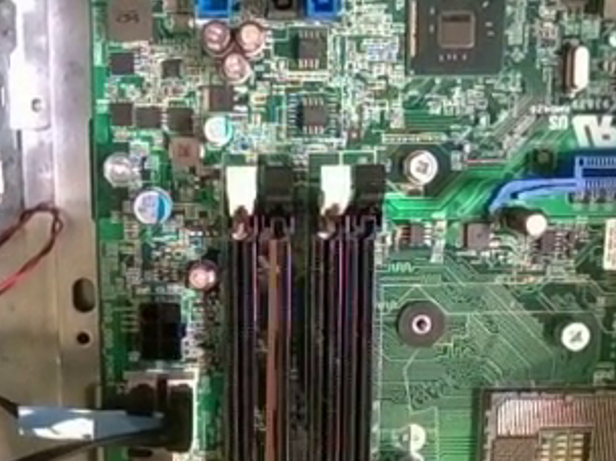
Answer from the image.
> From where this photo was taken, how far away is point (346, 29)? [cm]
19.5cm
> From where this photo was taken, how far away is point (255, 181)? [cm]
17.6cm
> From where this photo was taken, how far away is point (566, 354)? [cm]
21.0cm
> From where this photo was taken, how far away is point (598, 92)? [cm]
20.5cm
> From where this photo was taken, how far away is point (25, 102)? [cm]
19.6cm
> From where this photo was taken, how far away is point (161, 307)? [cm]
18.4cm
